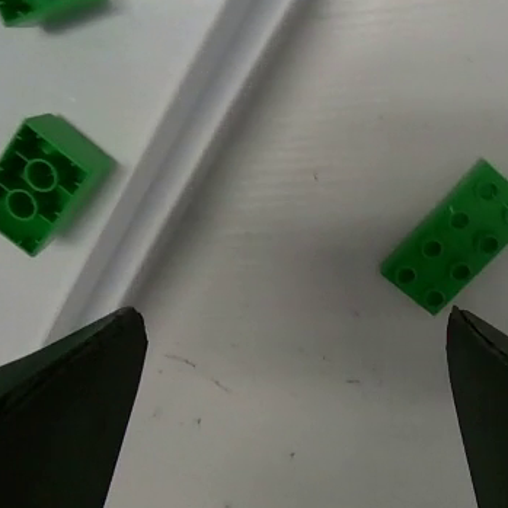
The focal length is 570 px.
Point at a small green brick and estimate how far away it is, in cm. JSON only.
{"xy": [485, 211], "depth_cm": 22.9}
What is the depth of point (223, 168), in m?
0.241
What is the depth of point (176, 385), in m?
0.284
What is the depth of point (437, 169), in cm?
23.5
